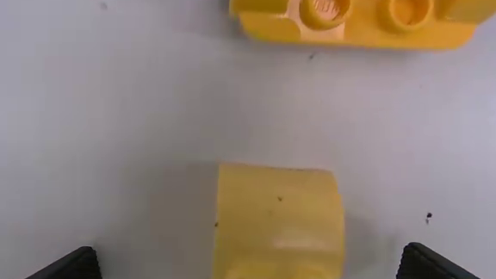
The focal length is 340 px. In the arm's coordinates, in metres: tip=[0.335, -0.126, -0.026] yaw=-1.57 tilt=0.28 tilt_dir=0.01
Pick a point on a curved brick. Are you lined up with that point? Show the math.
Curved brick: pixel (281, 207)
Where the gripper would land: (250, 263)
Offset right in the image: about 0.008 m
Offset up in the image: about 0.020 m
Image right, in the arm's axes = (cos(yaw), sin(yaw)) = (cos(-1.57), sin(-1.57)) = (0.001, -1.000)
Image up, in the arm's axes = (-sin(yaw), cos(yaw)) = (1.000, 0.001)
Move = offset right * image right + offset up * image up = 0.008 * (0.001, -1.000) + 0.020 * (1.000, 0.001) = (0.020, -0.008) m
Goal = tip + move = (0.335, -0.126) + (0.020, -0.008) = (0.355, -0.134) m
Distance to move = sqrt(0.020^2 + (-0.008)^2) = 0.022 m
Lined up (within 0.02 m)? 0.022 >= 0.02, so no
